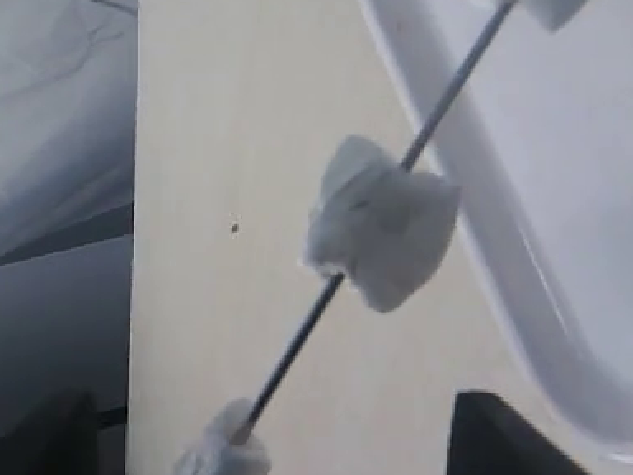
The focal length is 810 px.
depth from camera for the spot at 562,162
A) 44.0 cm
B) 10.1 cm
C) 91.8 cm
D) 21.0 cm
D) 21.0 cm

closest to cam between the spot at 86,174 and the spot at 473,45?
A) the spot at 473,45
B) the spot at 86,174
A) the spot at 473,45

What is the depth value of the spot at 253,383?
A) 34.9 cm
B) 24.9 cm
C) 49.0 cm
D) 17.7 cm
C) 49.0 cm

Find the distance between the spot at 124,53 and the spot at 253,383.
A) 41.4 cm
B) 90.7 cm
A) 41.4 cm

